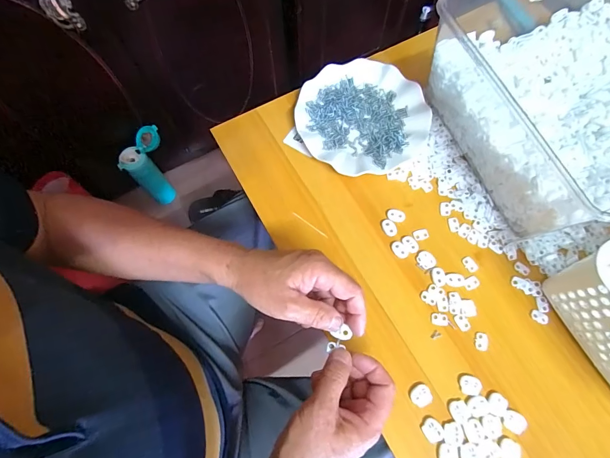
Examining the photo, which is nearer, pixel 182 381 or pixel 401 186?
pixel 182 381

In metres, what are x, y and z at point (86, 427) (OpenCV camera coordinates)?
(-0.142, 0.129, 0.224)

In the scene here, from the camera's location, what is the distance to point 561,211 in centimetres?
35.3

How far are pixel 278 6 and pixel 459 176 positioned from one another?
1.894ft

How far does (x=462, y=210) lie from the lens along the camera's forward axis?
0.453 meters

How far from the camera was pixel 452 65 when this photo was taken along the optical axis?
0.443 metres

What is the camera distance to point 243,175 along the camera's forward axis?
47.5cm

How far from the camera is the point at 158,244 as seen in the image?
13.36 inches

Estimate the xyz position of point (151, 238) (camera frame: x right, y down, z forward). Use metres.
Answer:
(-0.152, 0.010, 0.343)

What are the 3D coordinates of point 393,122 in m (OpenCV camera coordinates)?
(0.126, -0.151, 0.491)

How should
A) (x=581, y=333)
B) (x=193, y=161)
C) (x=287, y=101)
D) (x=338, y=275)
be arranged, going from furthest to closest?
(x=193, y=161), (x=287, y=101), (x=581, y=333), (x=338, y=275)

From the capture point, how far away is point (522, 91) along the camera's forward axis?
1.451ft

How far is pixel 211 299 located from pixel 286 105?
306 millimetres

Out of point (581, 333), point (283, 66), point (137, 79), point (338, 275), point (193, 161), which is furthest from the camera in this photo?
point (193, 161)

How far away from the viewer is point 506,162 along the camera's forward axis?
0.390 m

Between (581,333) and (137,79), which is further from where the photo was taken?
(137,79)

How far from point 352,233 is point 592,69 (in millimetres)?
405

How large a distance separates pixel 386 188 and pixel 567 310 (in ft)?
0.811

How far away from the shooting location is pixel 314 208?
45.7 cm

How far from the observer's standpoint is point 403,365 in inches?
15.59

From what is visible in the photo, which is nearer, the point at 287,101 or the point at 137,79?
the point at 287,101

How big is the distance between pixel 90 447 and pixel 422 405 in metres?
0.310

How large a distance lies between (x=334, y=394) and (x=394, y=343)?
13.1 cm
